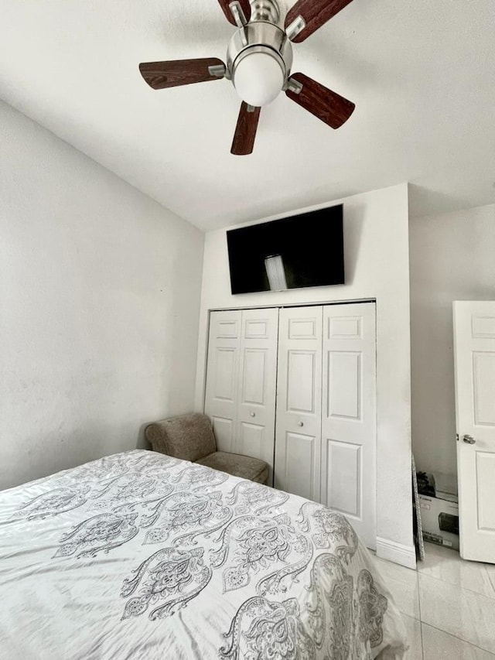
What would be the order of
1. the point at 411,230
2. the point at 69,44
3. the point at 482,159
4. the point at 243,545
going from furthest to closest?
the point at 411,230, the point at 482,159, the point at 69,44, the point at 243,545

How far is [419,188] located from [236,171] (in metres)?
1.51

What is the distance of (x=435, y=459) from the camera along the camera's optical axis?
7.98 ft

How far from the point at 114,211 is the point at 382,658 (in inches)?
125

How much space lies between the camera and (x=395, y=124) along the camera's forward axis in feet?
5.37

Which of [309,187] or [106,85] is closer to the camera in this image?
[106,85]

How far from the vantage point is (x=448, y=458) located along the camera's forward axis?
7.84ft

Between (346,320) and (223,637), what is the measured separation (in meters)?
2.06

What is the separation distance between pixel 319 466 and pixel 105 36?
3.02 m

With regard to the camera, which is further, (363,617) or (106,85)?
(106,85)

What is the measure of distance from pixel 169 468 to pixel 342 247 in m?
2.08

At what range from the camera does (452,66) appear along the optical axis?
1296 mm

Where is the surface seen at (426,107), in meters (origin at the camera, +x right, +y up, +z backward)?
(1.00, 1.24, -1.51)

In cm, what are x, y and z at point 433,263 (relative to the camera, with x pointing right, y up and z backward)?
(178, 64, -260)

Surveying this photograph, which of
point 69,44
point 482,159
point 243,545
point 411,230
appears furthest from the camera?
point 411,230

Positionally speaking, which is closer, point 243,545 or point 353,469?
point 243,545

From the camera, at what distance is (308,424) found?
2393 millimetres

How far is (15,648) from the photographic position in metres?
0.64

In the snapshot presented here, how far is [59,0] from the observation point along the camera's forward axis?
1.14 metres

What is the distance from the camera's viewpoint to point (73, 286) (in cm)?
193

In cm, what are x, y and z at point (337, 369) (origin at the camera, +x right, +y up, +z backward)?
(77, -34, -232)

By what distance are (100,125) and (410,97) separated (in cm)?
185

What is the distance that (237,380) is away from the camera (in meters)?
2.81
